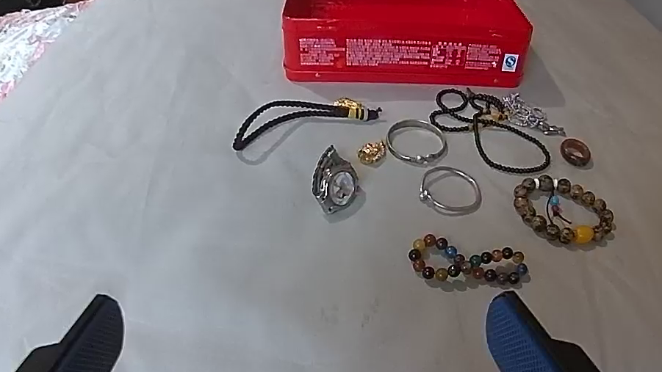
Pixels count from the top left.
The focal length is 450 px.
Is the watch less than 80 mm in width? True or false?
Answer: true
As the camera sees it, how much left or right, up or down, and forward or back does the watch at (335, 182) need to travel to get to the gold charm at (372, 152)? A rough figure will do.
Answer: right 31 mm, up 22 mm, forward 26 mm
